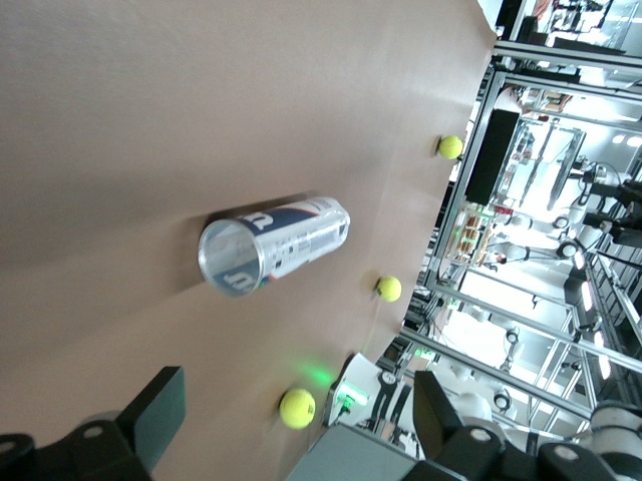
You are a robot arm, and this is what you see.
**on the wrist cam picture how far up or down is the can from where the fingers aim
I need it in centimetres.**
up: 3.9 centimetres

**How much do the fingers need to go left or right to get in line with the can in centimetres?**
left: 6.1 centimetres

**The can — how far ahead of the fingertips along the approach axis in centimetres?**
20.2 centimetres

